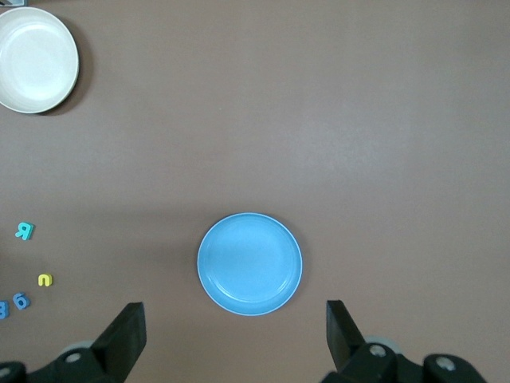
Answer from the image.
Operator: Suppose the photo fades out column by column, beginning on the left. Is the cream-white plate at x=40, y=61 gone before the middle of the picture?
Robot: yes
Operator: To hold on to the part of the cream-white plate at x=40, y=61 with a single half-width crop, which side should I cut away, left or right?
Robot: right
